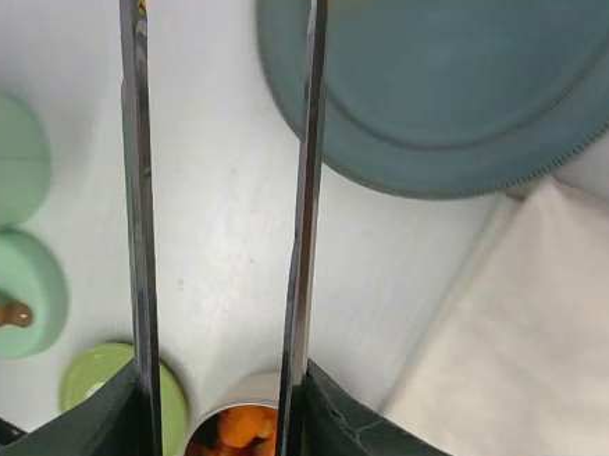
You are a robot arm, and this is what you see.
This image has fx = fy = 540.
Query: Is the lime-green lid @ (93,367) less than 13 cm from where the fingers end? True or false?
Result: false
Query: does the gripper need to shift left to line up with the grey-blue plate @ (476,75)
True or false?
Result: false
Query: how far the cream cloth @ (544,360) from gripper fingers
In cm, please. Reply in plain English.
Result: Right now, the cream cloth @ (544,360) is 25.4 cm from the gripper tips.
Query: In this picture, how far from the camera is the grey-blue plate @ (476,75)? In cm, please. Reply in plain English.
Result: From where the picture was taken, the grey-blue plate @ (476,75) is about 30.3 cm away.
